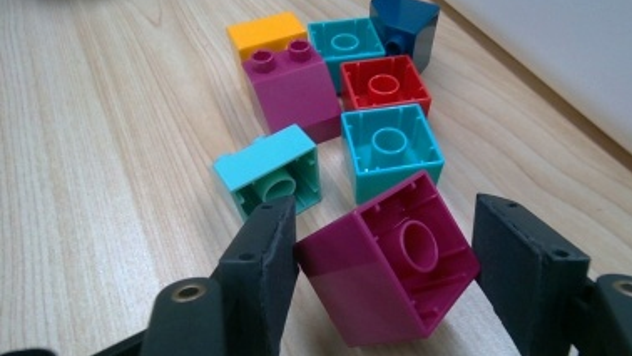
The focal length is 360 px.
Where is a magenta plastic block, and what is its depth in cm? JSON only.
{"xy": [370, 281], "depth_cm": 7.5}
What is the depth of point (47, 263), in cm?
12.8
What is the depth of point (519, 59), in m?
0.186
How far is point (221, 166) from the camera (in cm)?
11.5
